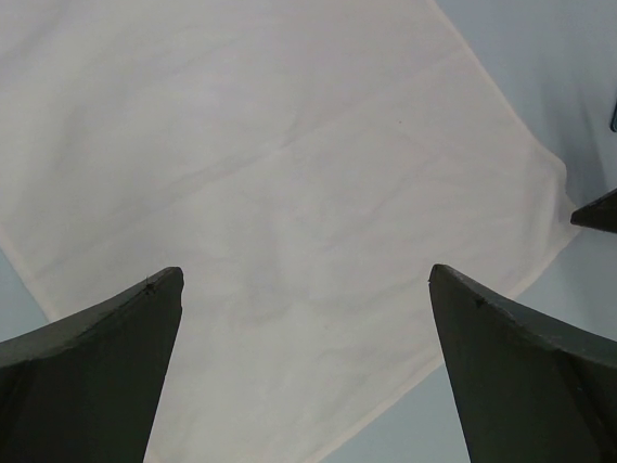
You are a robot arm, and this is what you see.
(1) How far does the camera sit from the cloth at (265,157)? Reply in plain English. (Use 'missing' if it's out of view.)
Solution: Its depth is about 382 millimeters.
